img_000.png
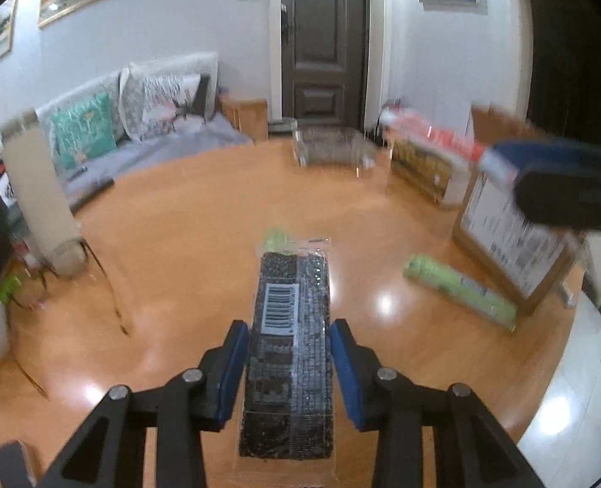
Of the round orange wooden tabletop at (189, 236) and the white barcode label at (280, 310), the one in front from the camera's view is the white barcode label.
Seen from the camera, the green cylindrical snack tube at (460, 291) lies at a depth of 217 millimeters.
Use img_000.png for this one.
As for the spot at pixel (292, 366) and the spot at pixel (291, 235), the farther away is the spot at pixel (291, 235).
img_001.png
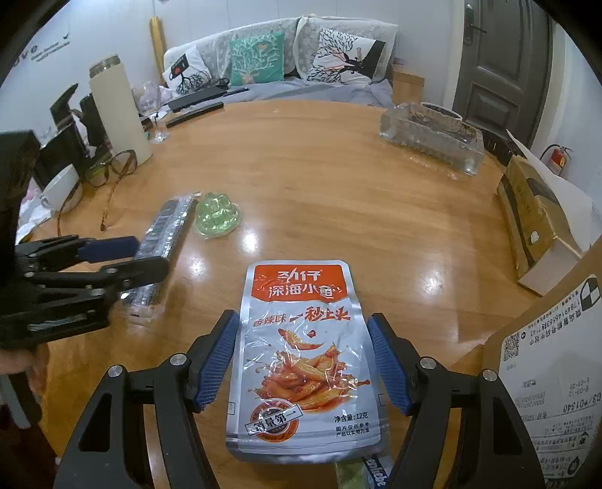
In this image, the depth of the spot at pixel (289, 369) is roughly 96 millimeters.
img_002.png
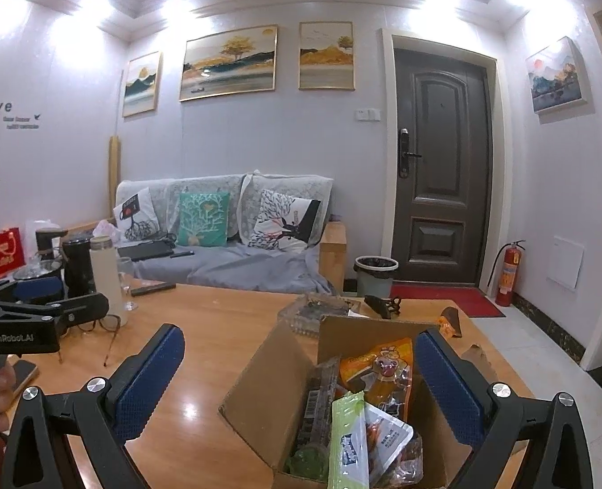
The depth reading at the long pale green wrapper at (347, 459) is 153 millimeters.
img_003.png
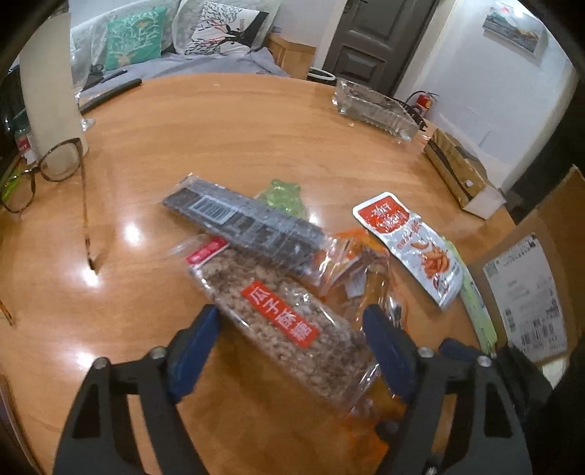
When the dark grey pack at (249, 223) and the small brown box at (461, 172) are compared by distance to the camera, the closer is the dark grey pack.
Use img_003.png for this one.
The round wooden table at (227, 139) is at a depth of 217 millimeters.
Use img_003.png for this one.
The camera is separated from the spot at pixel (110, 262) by 118 millimeters.
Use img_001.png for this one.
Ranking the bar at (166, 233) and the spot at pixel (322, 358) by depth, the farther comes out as the bar at (166, 233).
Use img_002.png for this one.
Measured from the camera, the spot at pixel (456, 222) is 2016 millimeters away.
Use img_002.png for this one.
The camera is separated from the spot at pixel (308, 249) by 1686 millimeters.
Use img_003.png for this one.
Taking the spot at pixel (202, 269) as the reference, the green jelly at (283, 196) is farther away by 41 millimeters.
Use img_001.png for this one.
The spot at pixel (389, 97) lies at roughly 794 millimeters from the camera.
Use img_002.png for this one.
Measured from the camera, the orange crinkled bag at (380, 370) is 238 millimeters away.
